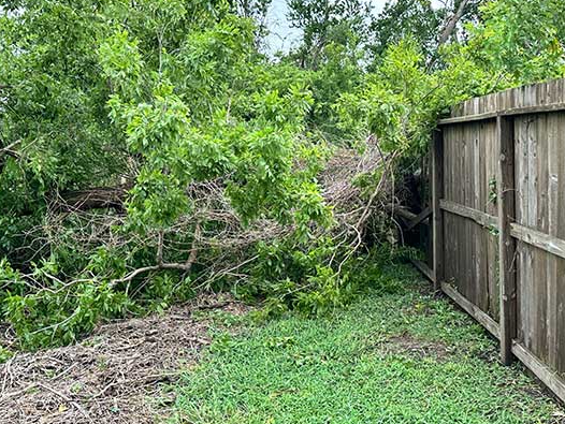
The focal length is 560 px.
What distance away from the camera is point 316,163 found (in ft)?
17.5

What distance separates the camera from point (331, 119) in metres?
9.79

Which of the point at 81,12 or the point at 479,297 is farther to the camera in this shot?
the point at 81,12

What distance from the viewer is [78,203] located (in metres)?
6.16

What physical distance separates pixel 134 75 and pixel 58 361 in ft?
7.63

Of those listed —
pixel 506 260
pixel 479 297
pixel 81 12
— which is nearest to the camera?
pixel 506 260

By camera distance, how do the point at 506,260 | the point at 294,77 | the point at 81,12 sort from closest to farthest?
1. the point at 506,260
2. the point at 81,12
3. the point at 294,77

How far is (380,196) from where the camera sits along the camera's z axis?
19.7 feet

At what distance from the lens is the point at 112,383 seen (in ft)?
11.7

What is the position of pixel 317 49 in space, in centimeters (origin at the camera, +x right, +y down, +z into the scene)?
(89, -413, 1427)

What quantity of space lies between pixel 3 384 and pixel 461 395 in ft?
9.49

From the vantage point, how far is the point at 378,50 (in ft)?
48.6

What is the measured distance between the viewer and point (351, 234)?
5890 millimetres

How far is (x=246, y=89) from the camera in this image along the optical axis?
647 cm

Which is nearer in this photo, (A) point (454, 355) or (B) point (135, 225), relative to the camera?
(A) point (454, 355)

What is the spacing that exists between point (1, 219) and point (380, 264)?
4.11m

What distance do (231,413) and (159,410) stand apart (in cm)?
43

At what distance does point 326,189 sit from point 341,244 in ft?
2.65

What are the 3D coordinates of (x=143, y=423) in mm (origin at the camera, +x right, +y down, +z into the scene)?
(-760, 1155, 3064)

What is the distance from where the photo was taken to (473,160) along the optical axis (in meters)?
4.50

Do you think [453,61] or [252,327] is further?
[453,61]

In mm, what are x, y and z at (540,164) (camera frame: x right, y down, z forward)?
(1461, -267, 3184)

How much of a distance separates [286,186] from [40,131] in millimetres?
2698
